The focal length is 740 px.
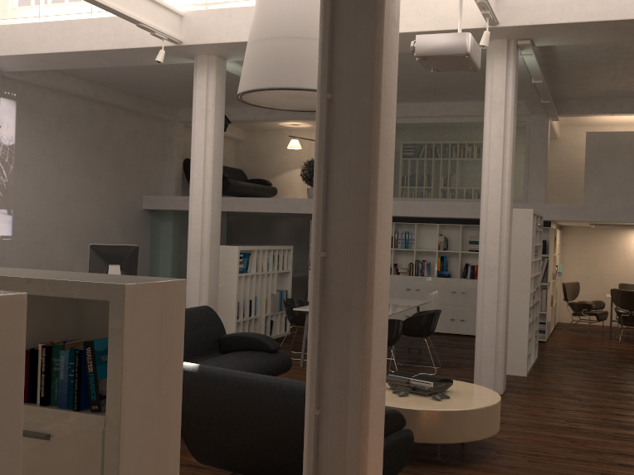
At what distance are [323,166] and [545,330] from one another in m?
12.8

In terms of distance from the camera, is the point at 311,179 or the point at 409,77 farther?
the point at 311,179

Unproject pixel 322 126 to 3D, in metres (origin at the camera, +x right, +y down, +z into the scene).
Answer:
(0.03, -0.67, 4.45)

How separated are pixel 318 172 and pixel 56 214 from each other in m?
12.9

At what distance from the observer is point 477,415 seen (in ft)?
22.9

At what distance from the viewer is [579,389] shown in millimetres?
10833

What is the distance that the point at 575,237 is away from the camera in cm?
1962

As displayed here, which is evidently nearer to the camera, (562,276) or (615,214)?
(615,214)

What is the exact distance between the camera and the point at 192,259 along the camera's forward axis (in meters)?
12.0

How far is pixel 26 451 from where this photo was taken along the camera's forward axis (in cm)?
373

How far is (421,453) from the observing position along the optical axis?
738 centimetres

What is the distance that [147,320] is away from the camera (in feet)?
12.2

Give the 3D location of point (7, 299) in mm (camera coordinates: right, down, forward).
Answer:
(-1180, 238, 2859)

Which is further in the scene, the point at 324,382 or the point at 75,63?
the point at 75,63

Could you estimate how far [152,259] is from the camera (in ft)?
63.3

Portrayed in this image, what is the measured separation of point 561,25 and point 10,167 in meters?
10.8

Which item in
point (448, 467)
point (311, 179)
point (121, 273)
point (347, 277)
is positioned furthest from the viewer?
point (311, 179)

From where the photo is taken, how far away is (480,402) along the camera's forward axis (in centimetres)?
722

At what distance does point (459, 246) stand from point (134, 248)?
723 cm

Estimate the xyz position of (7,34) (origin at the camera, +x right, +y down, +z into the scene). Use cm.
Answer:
(-520, -342, 1259)

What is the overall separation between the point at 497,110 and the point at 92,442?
26.4 feet

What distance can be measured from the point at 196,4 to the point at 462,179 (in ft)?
26.3

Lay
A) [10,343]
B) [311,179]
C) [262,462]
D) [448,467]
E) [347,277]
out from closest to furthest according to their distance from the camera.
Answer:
1. [10,343]
2. [347,277]
3. [262,462]
4. [448,467]
5. [311,179]
